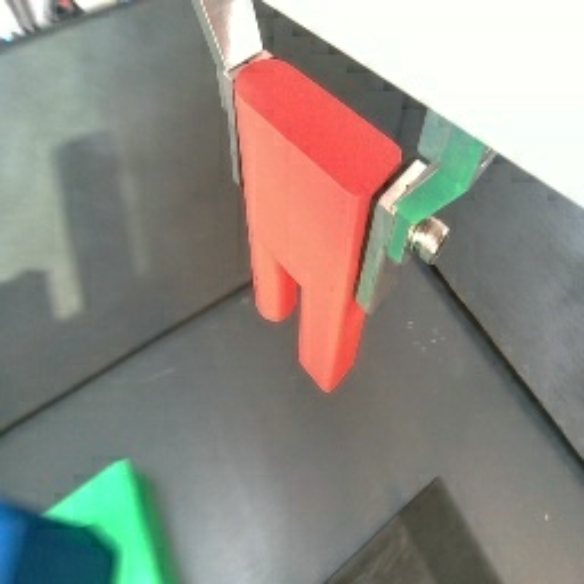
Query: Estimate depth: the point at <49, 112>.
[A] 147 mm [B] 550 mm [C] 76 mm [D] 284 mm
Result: [D] 284 mm
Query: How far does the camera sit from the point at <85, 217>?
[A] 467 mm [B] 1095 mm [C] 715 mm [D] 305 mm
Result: [D] 305 mm
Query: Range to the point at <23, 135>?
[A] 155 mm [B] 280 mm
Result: [B] 280 mm
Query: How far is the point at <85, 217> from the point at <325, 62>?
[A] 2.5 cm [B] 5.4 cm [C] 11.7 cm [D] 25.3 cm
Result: [D] 25.3 cm
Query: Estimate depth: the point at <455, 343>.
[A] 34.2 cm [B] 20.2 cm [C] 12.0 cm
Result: [A] 34.2 cm
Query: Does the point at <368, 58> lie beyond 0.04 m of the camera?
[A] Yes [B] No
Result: [A] Yes
